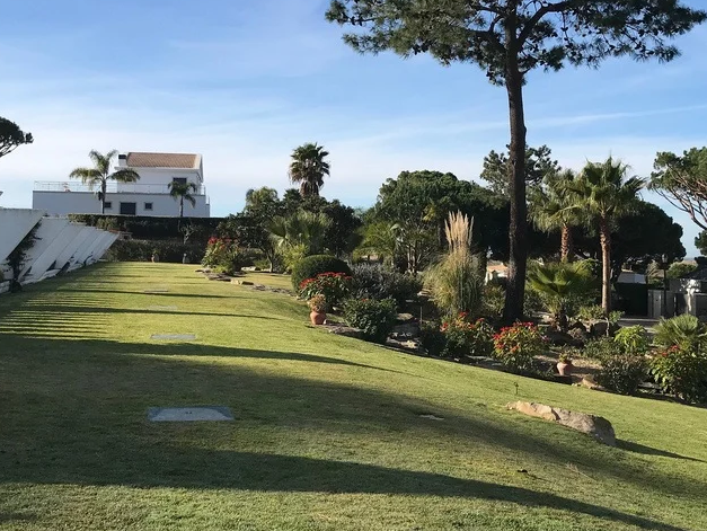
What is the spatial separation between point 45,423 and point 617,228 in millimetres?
29402

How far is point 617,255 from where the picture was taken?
37.4 meters

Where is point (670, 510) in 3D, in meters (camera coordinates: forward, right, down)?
(5.42, 2.09, 1.60)

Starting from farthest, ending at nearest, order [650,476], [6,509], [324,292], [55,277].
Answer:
[55,277] → [324,292] → [650,476] → [6,509]

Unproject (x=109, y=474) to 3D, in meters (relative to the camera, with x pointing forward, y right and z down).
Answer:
(4.86, -1.47, 1.25)

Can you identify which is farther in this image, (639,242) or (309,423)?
(639,242)

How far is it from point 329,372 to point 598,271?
29472mm

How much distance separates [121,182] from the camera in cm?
6233

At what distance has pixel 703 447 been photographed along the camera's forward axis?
28.7 ft

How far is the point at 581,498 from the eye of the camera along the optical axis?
17.1 ft

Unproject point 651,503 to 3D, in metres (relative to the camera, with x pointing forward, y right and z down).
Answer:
(5.51, 2.00, 1.59)

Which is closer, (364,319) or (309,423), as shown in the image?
(309,423)

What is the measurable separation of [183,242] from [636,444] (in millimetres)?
40725

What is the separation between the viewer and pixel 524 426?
25.4 feet

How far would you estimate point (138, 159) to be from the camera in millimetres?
73149

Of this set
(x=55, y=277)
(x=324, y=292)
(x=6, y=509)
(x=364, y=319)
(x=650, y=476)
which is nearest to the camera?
(x=6, y=509)

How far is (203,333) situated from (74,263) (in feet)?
76.1

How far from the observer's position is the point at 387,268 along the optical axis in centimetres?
2566

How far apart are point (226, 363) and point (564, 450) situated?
4311 millimetres

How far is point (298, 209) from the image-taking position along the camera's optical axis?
38537mm

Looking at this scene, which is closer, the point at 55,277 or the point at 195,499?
the point at 195,499

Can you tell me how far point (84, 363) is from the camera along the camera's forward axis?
918 cm

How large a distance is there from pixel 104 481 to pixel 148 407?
2171 millimetres
